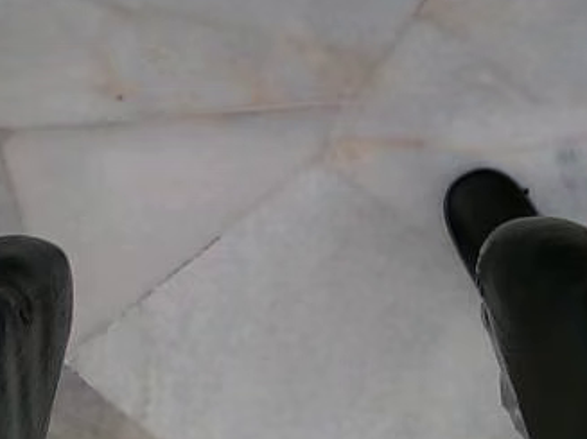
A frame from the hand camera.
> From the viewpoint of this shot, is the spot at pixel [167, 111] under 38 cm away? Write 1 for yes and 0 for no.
0
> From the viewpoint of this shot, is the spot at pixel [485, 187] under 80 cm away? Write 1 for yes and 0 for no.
1
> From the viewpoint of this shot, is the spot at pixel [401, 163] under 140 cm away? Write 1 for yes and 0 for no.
1
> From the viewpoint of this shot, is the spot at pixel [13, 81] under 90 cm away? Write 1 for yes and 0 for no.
1
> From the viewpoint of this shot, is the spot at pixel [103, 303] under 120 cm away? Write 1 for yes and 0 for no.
1
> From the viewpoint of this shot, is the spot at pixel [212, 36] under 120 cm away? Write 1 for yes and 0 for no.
1
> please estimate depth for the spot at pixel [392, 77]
62.4 cm
